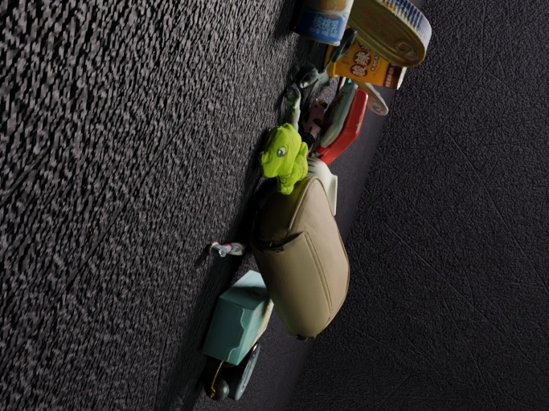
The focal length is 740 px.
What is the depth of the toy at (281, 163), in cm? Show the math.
Edge pixels: (284, 123), (284, 195)
True size ~ 8.5 cm
Size in the image = 195 - 123 = 72 px
Depth = focal length * true size / size in the image = 740 * 8.5 / 72 = 87.4 cm
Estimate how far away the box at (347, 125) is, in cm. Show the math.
Edge pixels: (367, 94), (319, 159)
True size ~ 11.8 cm
Size in the image = sqrt((367 - 319)**2 + (159 - 94)**2) = 81 px
Depth = focal length * true size / size in the image = 740 * 11.8 / 81 = 107.8 cm
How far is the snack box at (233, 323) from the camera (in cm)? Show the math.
Edge pixels: (255, 271), (226, 362)
True size ~ 12.7 cm
Size in the image = sqrt((255 - 226)**2 + (362 - 271)**2) = 96 px
Depth = focal length * true size / size in the image = 740 * 12.7 / 96 = 97.9 cm
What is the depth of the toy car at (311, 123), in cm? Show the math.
Edge pixels: (323, 100), (310, 153)
True size ~ 7.8 cm
Size in the image = sqrt((323 - 310)**2 + (153 - 100)**2) = 55 px
Depth = focal length * true size / size in the image = 740 * 7.8 / 55 = 104.9 cm
